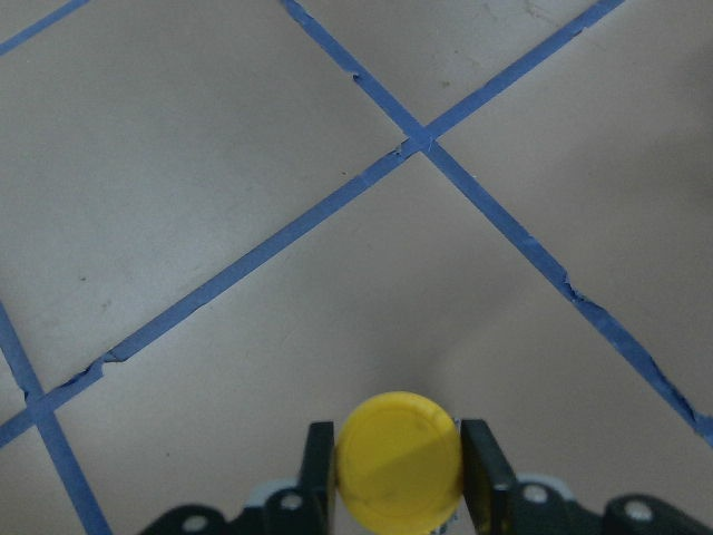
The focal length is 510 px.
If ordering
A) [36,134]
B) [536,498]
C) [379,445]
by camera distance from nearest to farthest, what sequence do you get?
[536,498] < [379,445] < [36,134]

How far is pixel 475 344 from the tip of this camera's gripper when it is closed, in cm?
9.4

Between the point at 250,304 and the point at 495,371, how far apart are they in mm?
124

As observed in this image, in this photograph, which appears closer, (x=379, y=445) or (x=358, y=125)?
(x=379, y=445)

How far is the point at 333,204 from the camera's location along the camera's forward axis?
0.905 feet

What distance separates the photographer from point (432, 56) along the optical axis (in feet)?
0.992

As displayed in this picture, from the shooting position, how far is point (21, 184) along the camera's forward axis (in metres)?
0.305

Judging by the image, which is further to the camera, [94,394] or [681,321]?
[94,394]

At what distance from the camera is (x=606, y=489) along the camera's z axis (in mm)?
214

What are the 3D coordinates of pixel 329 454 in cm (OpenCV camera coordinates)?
(-0.9, 5.1, 13.8)

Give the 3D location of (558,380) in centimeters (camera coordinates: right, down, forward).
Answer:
(8.8, 5.2, 23.1)

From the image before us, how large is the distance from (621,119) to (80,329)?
1.002 ft

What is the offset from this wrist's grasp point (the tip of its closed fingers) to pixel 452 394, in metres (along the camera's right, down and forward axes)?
(0.030, -0.001, 0.075)

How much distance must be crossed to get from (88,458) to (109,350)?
0.169ft

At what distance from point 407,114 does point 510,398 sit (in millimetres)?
162

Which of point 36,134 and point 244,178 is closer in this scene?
point 244,178

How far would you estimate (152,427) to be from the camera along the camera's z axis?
0.246 m

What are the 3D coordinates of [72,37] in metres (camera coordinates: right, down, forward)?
(-0.194, -0.152, 0.343)

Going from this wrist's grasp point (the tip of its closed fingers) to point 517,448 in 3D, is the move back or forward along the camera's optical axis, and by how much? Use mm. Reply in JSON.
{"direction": "forward", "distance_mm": 64}

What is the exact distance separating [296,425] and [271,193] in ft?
0.405

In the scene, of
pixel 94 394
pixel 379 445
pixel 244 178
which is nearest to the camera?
pixel 379 445

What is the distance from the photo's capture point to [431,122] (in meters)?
0.287

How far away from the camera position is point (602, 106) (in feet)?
0.911

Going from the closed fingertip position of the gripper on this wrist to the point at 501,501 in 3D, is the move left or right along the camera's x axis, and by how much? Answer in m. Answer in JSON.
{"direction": "right", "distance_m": 0.021}

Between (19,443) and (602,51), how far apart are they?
0.369 m

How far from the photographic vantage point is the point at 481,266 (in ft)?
0.834

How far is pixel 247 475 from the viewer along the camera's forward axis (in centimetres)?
23.3
